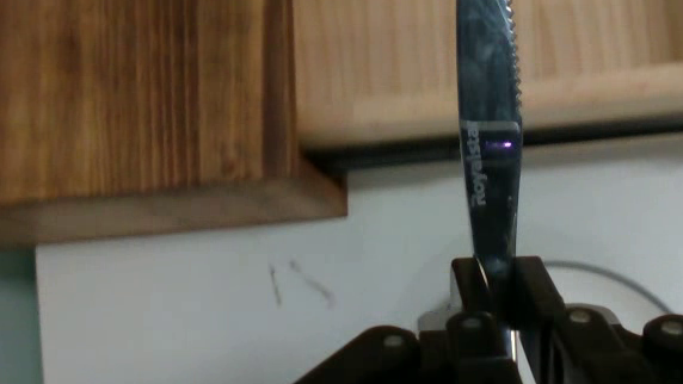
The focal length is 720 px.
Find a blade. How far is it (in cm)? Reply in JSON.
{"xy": [486, 66], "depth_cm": 17.8}
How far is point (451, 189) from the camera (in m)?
0.49
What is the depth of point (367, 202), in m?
0.50
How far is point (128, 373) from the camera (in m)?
0.50
